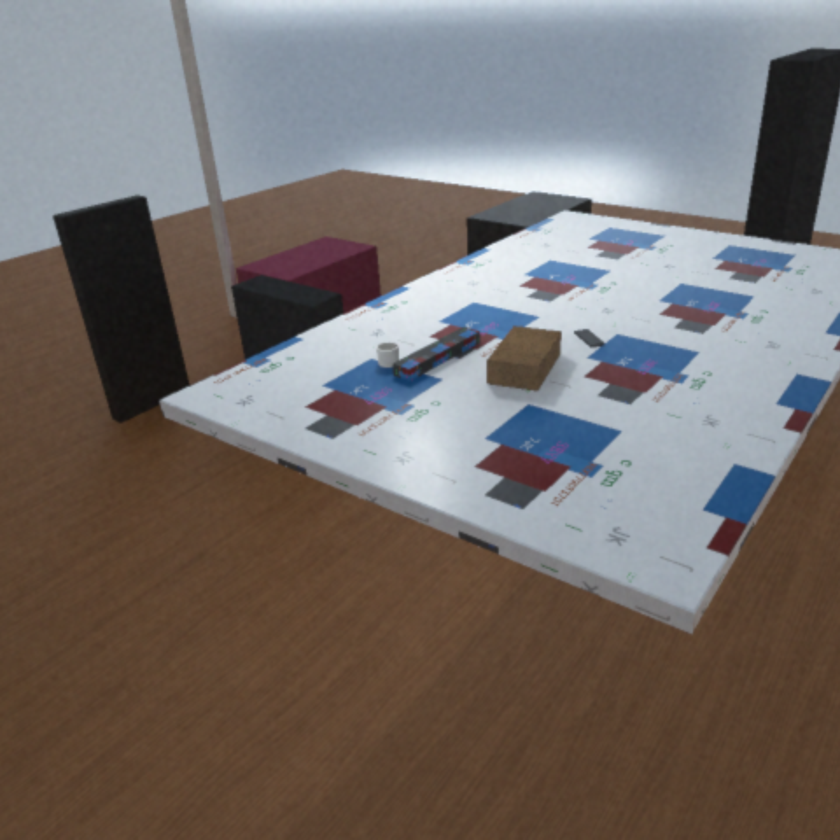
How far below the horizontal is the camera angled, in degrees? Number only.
29
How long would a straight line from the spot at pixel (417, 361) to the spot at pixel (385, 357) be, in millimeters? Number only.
56
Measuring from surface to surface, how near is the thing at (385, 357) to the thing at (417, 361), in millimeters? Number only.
20
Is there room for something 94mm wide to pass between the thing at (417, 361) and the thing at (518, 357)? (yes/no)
No.
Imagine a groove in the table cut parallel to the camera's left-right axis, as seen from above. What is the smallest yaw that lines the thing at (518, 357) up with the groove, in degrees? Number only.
67
